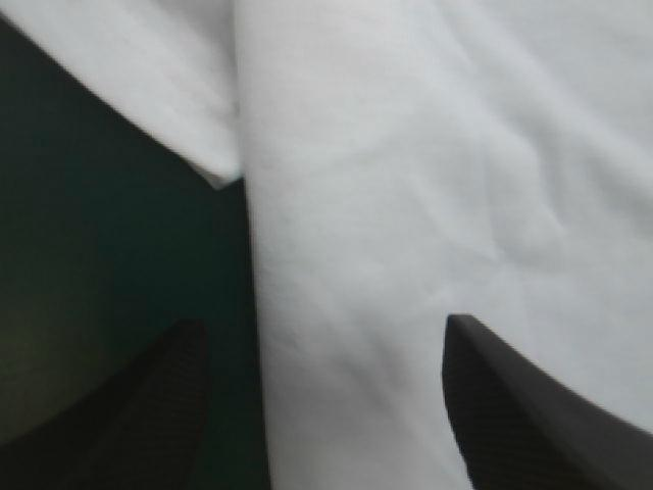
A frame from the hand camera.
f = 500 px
the spot at pixel <243, 178> depth: 14.5 cm
the spot at pixel <190, 441> depth from viewpoint: 10.6 cm
distance the spot at pixel <362, 359> to the spot at pixel <652, 170>: 10.9 cm
the spot at pixel <418, 247> range from camera: 15.2 cm
distance the spot at pixel <418, 247> to the spot at pixel <459, 463>: 6.8 cm
